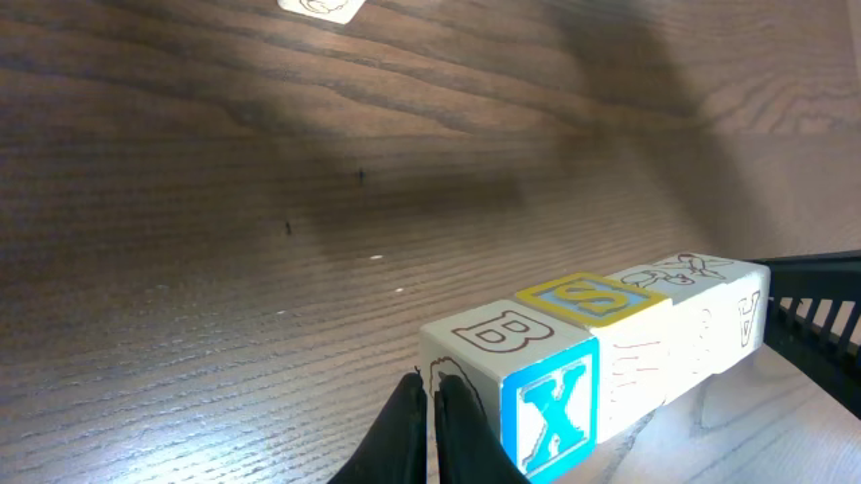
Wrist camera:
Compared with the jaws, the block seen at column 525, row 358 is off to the right.
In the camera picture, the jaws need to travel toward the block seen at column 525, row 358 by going up.
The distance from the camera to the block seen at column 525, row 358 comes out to 0.087 m.
